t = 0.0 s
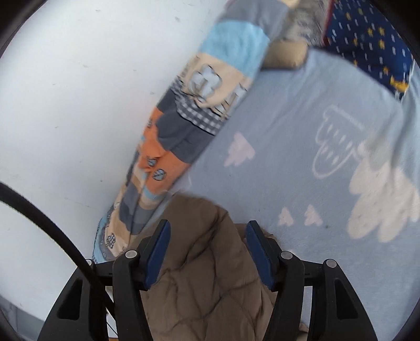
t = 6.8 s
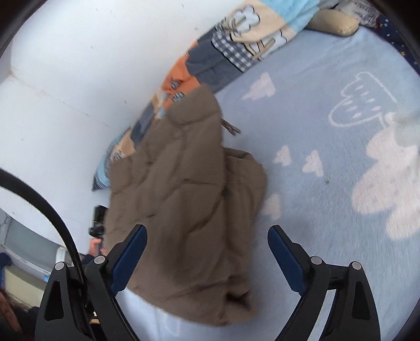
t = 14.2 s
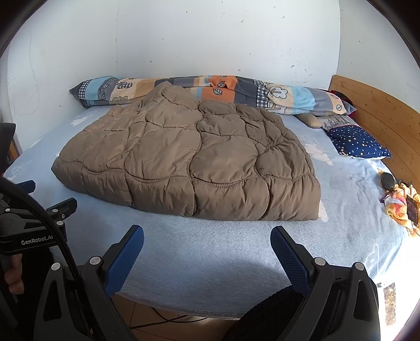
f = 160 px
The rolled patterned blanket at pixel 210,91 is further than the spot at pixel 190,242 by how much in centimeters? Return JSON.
{"answer_cm": 53.4}

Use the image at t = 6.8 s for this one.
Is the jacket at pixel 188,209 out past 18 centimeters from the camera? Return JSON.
{"answer": false}

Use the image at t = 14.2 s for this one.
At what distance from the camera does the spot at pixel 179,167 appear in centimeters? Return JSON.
{"answer_cm": 21.0}

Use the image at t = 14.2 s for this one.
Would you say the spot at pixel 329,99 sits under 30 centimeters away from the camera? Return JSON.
{"answer": false}

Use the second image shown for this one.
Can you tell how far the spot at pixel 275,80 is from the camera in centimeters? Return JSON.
{"answer_cm": 26.6}

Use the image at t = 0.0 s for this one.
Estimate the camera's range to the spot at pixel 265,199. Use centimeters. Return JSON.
{"answer_cm": 24.5}

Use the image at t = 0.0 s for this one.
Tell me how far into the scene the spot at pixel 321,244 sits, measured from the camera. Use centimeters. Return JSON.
{"answer_cm": 14.8}

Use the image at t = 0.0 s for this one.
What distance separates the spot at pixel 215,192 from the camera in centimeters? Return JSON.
{"answer_cm": 35.4}

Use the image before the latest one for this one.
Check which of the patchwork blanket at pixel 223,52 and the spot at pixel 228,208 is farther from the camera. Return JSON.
{"answer": "patchwork blanket at pixel 223,52"}

